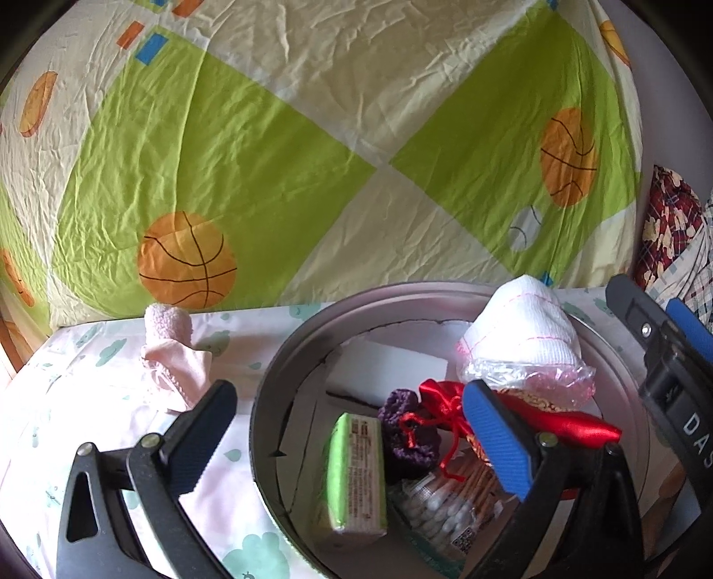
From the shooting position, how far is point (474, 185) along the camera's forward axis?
0.966 ft

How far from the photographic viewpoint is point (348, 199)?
28.8cm

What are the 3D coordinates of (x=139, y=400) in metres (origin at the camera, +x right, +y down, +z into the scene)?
(-0.221, 0.102, 0.212)

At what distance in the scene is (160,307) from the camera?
24.9cm

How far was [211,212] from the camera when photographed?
262mm

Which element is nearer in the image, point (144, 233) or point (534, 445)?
point (534, 445)

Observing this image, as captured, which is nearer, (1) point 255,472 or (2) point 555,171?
(1) point 255,472

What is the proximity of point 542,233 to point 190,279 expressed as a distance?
499mm

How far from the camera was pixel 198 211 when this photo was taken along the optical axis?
0.847ft

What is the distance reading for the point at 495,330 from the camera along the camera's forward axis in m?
0.207

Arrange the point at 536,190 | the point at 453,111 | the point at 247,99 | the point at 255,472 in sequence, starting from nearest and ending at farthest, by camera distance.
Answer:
the point at 255,472
the point at 247,99
the point at 453,111
the point at 536,190

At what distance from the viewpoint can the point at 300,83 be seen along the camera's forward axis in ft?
0.661

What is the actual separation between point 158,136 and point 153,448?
31.2 centimetres

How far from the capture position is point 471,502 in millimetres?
98

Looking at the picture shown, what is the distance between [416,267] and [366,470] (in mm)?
285

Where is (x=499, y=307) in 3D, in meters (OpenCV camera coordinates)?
(0.130, 0.003, 0.210)

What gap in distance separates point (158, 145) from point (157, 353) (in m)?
0.225

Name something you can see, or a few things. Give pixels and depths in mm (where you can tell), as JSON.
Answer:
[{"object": "white block", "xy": [388, 370], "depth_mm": 205}, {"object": "red embroidered pouch", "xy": [557, 423]}, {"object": "purple scrunchie", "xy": [408, 434], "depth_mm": 127}, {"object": "pink sock", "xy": [174, 356], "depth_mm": 215}, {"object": "green pack", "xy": [357, 472], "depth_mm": 109}, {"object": "round metal tin", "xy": [263, 401], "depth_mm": 147}]
